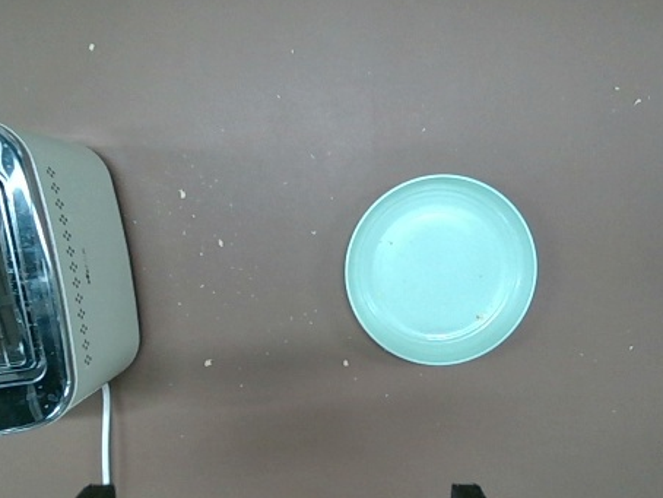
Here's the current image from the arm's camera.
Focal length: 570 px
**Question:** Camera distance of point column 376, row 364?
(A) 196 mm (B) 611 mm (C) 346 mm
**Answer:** B

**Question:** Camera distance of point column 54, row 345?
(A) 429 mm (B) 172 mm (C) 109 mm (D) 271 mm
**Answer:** A

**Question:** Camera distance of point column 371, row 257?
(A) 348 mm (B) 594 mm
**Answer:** B

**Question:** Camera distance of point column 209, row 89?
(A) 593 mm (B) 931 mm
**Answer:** A

